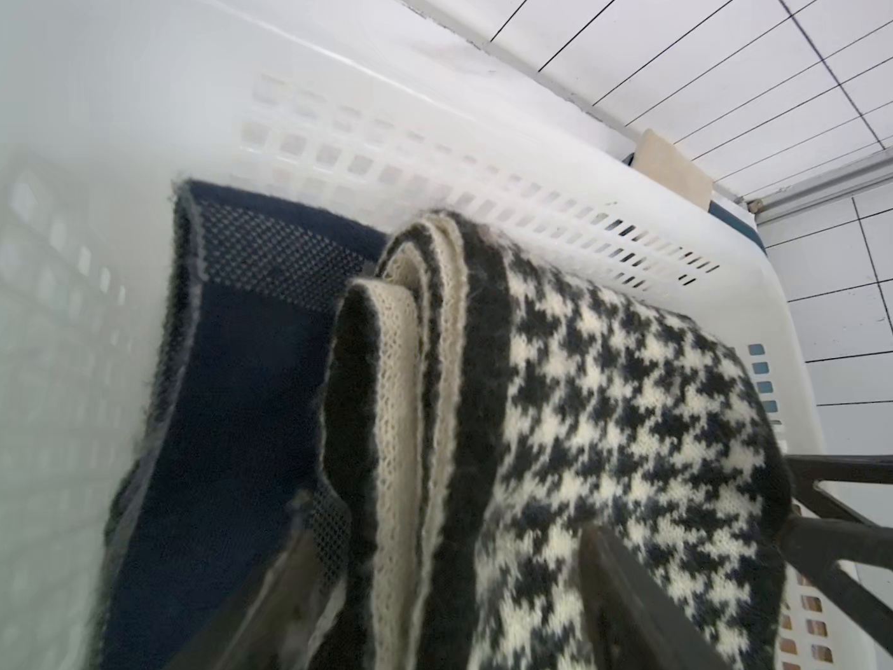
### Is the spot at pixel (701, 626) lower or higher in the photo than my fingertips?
Lower

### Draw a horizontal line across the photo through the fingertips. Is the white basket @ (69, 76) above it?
Yes

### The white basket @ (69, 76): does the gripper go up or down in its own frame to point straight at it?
Up

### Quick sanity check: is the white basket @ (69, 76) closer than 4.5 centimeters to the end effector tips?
No

